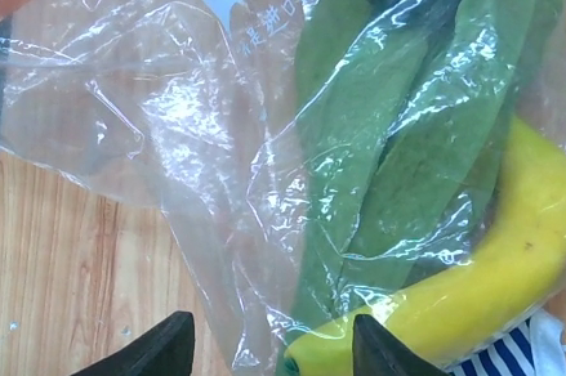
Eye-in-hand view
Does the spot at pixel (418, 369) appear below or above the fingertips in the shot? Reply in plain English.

The spot at pixel (418, 369) appears below the fingertips in the shot.

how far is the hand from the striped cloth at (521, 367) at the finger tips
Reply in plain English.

Around 12.0 centimetres to the striped cloth.

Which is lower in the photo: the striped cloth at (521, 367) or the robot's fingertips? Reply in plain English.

In the photo, the striped cloth at (521, 367) appears lower than the robot's fingertips.

